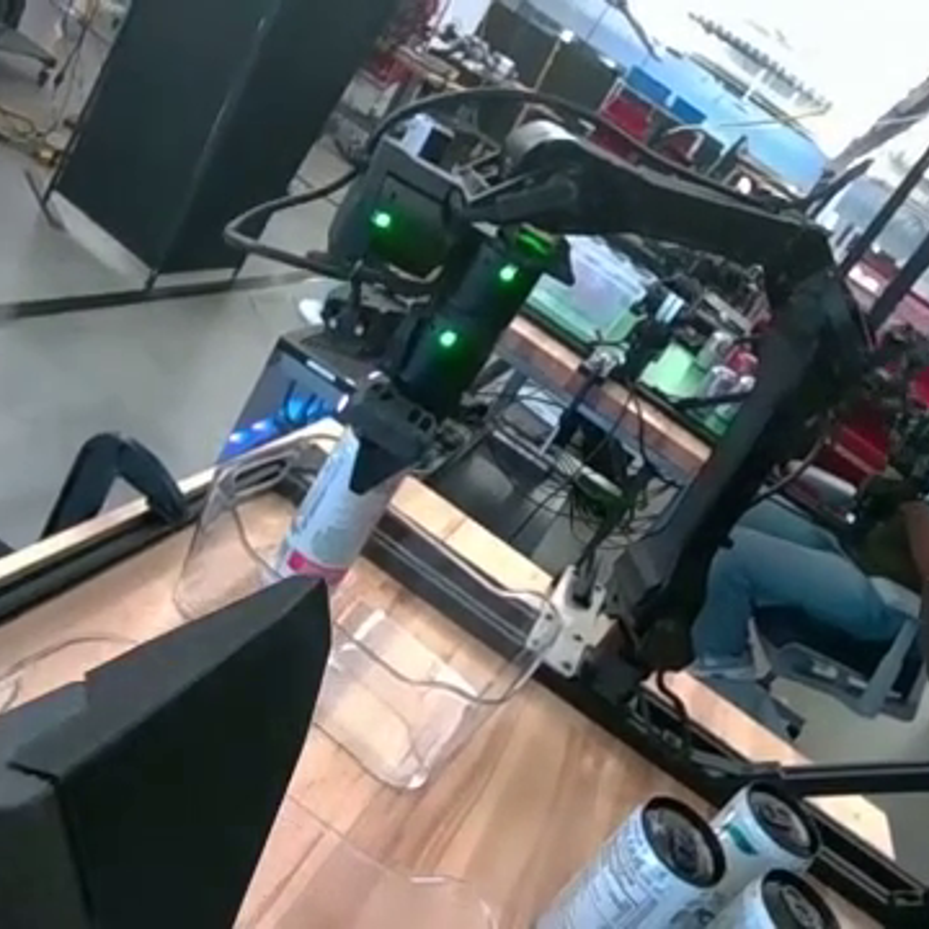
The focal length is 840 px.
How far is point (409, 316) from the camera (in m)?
0.545
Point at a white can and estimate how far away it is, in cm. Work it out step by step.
Location: (339, 514)
Edge pixels: (304, 497), (368, 536)
Size in the image = √((368 − 304)² + (536 − 497)²) = 75 px
Real size ≈ 5.5 cm
Depth = focal length × real size ÷ size in the image = 840 × 5.5 ÷ 75 = 61.6 cm
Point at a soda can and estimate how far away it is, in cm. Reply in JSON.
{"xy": [765, 827], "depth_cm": 49.4}
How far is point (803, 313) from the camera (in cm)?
59.2
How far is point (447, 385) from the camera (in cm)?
55.6
